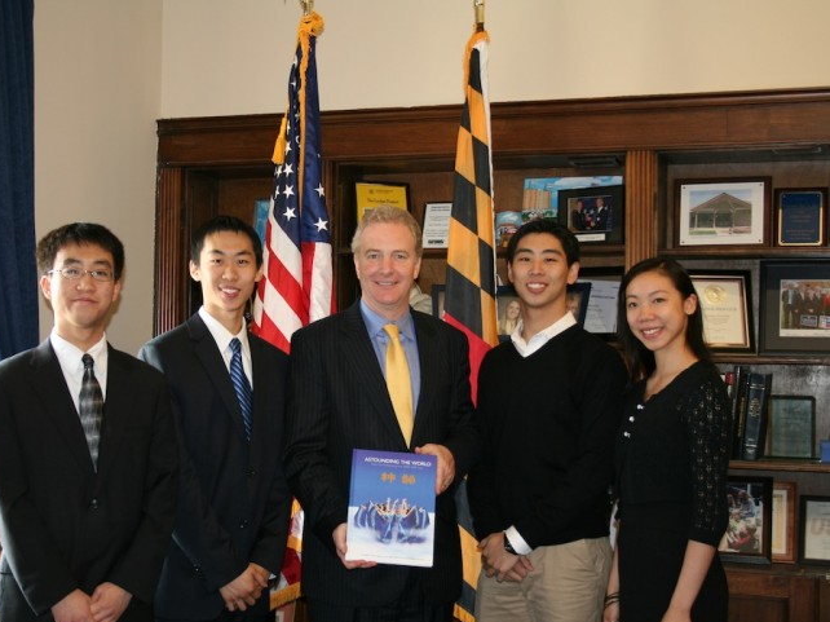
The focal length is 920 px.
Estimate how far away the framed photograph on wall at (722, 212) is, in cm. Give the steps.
Endpoints: (675, 212), (768, 212)
Physical span ≈ 35.3 cm
Span in pixels = 768 − 675 = 93 px
Distance from the camera = focal length × physical span ÷ span in pixels = 920 × 35.3 ÷ 93 = 349.2 cm
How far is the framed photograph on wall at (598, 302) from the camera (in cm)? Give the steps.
Endpoints: (608, 266), (601, 337)
Physical span ≈ 28.0 cm
Span in pixels = √((608 − 601)² + (337 − 266)²) = 71 px
Distance from the camera = focal length × physical span ÷ span in pixels = 920 × 28.0 ÷ 71 = 362.8 cm
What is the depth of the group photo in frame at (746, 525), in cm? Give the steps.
Endpoints: (748, 476), (745, 563)
Physical span ≈ 32.4 cm
Span in pixels = √((748 − 745)² + (563 − 476)²) = 87 px
Distance from the camera = focal length × physical span ÷ span in pixels = 920 × 32.4 ÷ 87 = 342.6 cm
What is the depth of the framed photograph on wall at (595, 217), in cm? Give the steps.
Endpoints: (557, 214), (624, 214)
Physical span ≈ 26.2 cm
Span in pixels = 624 − 557 = 67 px
Distance from the camera = focal length × physical span ÷ span in pixels = 920 × 26.2 ÷ 67 = 359.8 cm
